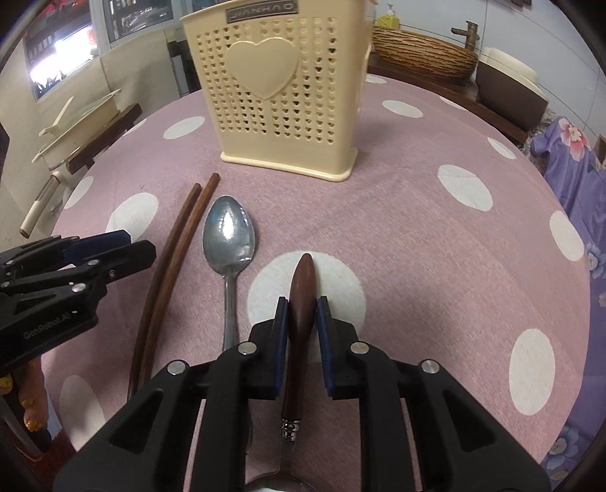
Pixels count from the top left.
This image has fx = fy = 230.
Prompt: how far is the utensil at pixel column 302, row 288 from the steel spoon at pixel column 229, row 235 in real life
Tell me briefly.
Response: roughly 5.9 cm

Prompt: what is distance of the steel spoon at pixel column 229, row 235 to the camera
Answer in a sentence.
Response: The depth is 14.5 cm.

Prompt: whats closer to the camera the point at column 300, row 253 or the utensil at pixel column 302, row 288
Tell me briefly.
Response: Looks like the utensil at pixel column 302, row 288.

